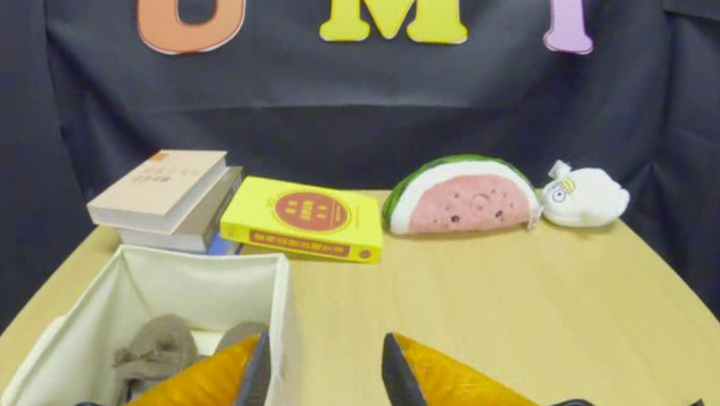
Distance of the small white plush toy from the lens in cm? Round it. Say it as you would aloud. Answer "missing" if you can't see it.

sixty-four centimetres

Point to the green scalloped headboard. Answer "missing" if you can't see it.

missing

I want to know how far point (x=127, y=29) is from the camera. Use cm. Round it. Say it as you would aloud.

seventy-two centimetres

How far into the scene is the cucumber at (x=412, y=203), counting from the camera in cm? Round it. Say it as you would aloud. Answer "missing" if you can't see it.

missing

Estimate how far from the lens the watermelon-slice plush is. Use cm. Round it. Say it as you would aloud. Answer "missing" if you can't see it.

sixty-four centimetres

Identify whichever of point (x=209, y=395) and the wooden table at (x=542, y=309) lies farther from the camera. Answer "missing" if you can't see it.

the wooden table at (x=542, y=309)

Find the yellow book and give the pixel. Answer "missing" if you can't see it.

(x=303, y=218)

